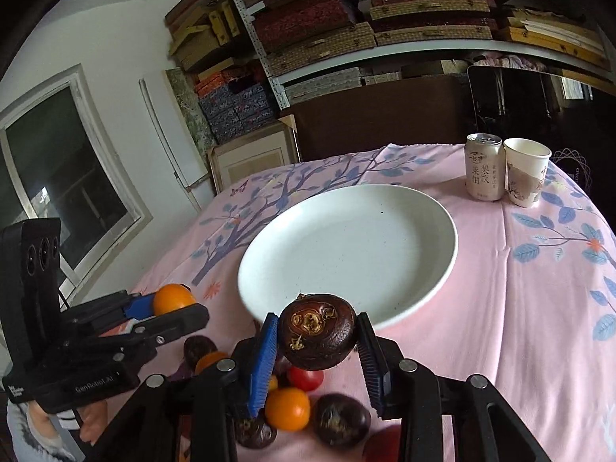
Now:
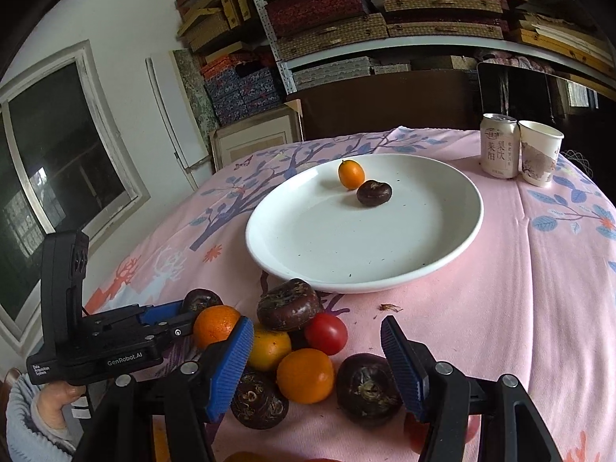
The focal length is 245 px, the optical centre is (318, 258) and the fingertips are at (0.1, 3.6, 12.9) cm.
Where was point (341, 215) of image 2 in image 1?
[325, 255]
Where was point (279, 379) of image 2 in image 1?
[267, 411]
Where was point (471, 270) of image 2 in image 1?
[443, 311]
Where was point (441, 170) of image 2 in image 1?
[422, 202]
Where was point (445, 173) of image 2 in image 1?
[426, 205]
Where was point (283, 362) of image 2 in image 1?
[270, 398]
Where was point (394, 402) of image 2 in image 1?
[356, 433]
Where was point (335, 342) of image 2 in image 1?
[312, 382]
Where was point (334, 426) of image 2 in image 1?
[312, 449]
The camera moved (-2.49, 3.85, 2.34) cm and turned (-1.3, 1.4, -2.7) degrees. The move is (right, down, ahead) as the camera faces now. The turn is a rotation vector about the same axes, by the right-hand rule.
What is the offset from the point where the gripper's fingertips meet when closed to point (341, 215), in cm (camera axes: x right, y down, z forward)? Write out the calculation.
Same point in image 1: (325, 255)
Lens distortion: small
With the camera's turn undone = (325, 255) rotated by (1.3, -1.4, 2.7) degrees = (319, 250)
Disparity in y = 250 - 215 = 35 px
Pixels from centre = 250 - 258 = -8 px
Depth = (focal length * move down - pixels from centre * move ahead) / disparity = (245 * 3.85 - (-8) * 2.34) / 35 = (943.25 - (-18.72)) / 35 = 961.97 / 35 = 27.5 cm
Right of the camera = (x - centre x) * depth / focal length = (341 - 318) * 27.5 / 245 = 2.6 cm
Down from the camera = (y - centre y) * depth / focal length = (215 - 258) * 27.5 / 245 = -4.8 cm
From the fingertips = (right, down, depth) - fingertips = (2.6, -4.8, 27.5) - (0.1, 3.6, 12.9) = (2.5, -8.4, 14.6) cm
Would the fingertips close on that exact spot? no
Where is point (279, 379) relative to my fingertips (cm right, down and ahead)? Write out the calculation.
Same point in image 1: (267, 411)
Lens distortion: too large to triangulate
Depth by eye ≈ 13.5 cm
Right of the camera ≈ -2.4 cm
Down from the camera ≈ 7.4 cm
From the fingertips = (right, down, depth) - fingertips = (-2.4, 7.4, 13.5) - (0.1, 3.6, 12.9) = (-2.5, 3.8, 0.6) cm
Would the fingertips close on that exact spot? no
